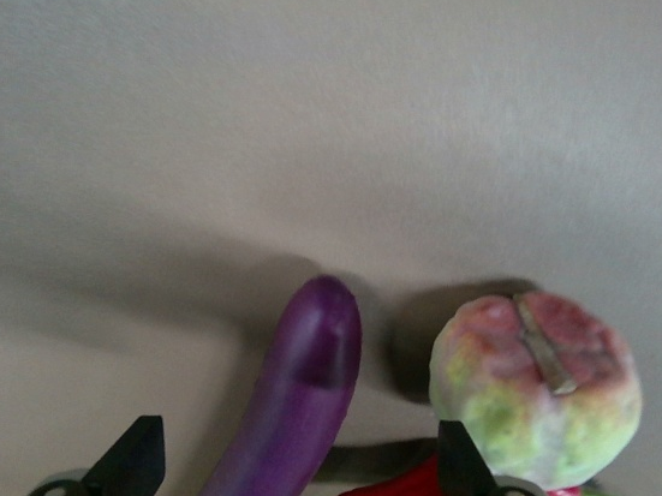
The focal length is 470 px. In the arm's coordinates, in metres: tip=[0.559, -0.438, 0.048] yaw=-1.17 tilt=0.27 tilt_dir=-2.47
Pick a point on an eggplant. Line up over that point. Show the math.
Eggplant: pixel (284, 423)
Spot straight below the gripper: (300, 426)
Gap right in the picture ≈ -0.006 m
Gap up in the picture ≈ 0.000 m
Picture right, in the arm's axes = (cos(yaw), sin(yaw)) = (cos(-1.17), sin(-1.17)) = (0.390, -0.921)
Picture up, in the arm's axes = (-sin(yaw), cos(yaw)) = (0.921, 0.390)
Move = gap right × picture right + gap up × picture up = -0.006 × (0.390, -0.921) + 0.000 × (0.921, 0.390) = (-0.002, 0.006) m
Target = tip + move = (0.559, -0.438) + (-0.002, 0.006) = (0.557, -0.432) m
Distance to move = √((-0.002)² + 0.006²) = 0.006 m
Already lined up (within 0.02 m)? 0.006 < 0.02, so yes
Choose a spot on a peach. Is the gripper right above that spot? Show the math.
Peach: pixel (538, 393)
Spot straight below the gripper: (300, 426)
Gap right in the picture ≈ 0.081 m
Gap up in the picture ≈ 0.020 m
Picture right, in the arm's axes = (cos(yaw), sin(yaw)) = (cos(-1.17), sin(-1.17)) = (0.390, -0.921)
Picture up, in the arm's axes = (-sin(yaw), cos(yaw)) = (0.921, 0.390)
Move = gap right × picture right + gap up × picture up = 0.081 × (0.390, -0.921) + 0.020 × (0.921, 0.390) = (0.050, -0.067) m
Target = tip + move = (0.559, -0.438) + (0.050, -0.067) = (0.609, -0.505) m
Distance to move = √(0.050² + (-0.067)²) = 0.084 m
Lined up (within 0.02 m)? 0.084 ≥ 0.02, so no
